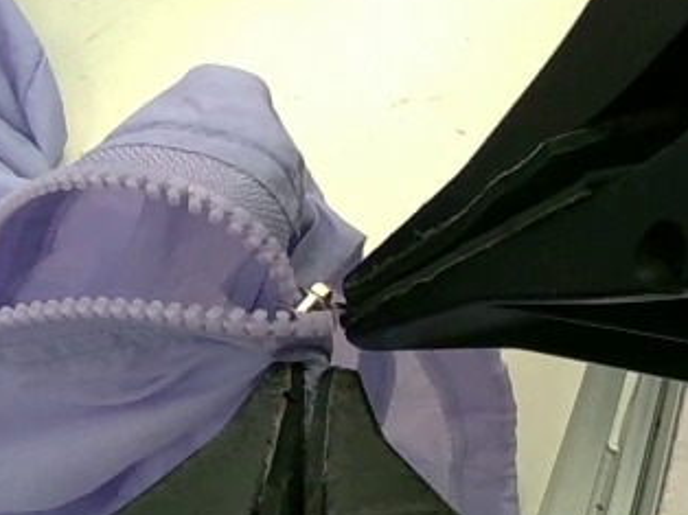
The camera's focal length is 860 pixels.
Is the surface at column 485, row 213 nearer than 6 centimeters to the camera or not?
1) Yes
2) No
2

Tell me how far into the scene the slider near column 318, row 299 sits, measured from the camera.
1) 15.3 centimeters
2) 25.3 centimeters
1

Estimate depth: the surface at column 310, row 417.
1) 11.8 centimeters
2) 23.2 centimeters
1

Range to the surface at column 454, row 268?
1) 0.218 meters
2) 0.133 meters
2

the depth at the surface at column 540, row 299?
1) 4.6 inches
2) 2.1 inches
1

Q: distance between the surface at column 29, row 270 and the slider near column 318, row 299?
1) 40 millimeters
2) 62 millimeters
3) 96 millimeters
2

